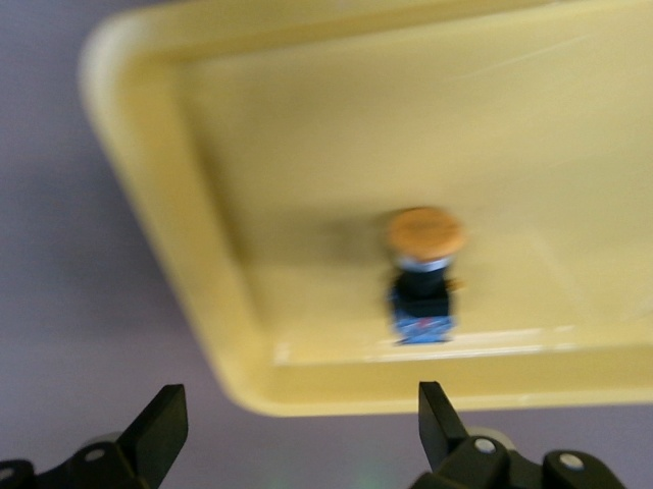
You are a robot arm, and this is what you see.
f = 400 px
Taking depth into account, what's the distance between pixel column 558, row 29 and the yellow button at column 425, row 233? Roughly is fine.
I'd say 10cm.
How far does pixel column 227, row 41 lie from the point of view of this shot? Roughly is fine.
16cm or so.
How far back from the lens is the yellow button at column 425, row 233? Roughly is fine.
Its depth is about 21cm.
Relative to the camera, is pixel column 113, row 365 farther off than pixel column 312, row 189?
Yes
